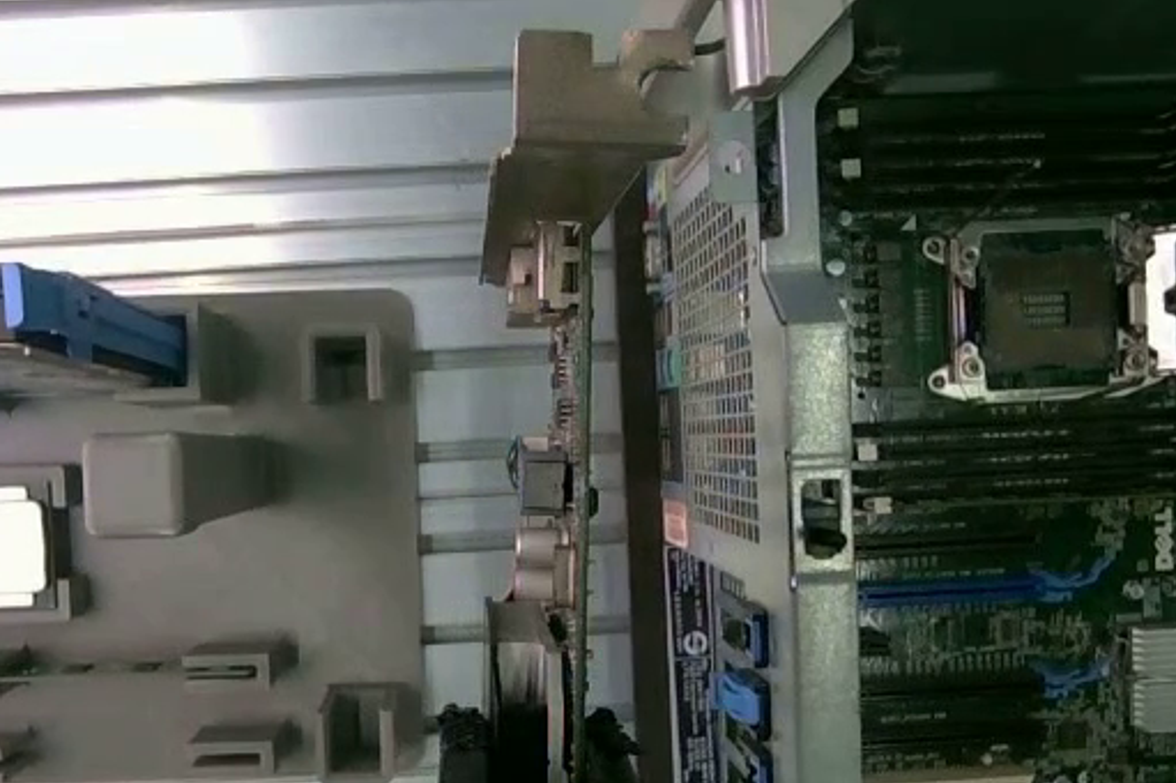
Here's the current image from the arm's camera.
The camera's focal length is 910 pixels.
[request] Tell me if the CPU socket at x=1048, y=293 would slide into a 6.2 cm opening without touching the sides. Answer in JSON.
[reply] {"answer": false}
